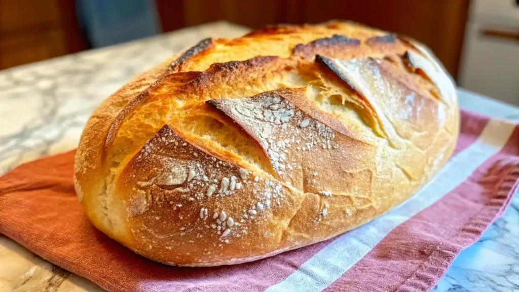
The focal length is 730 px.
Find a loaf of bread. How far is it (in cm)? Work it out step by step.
Pixel: (264, 144)
Edge pixels: (77, 190), (453, 95)
Size in pixels = √((453 − 77)² + (190 − 95)²) = 388 px
True size ≈ 27.0 cm
Depth = focal length × true size / size in pixels = 730 × 27.0 / 388 = 50.8 cm
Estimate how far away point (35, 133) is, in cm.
66.4
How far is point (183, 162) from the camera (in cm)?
47.2
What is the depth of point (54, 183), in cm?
56.0
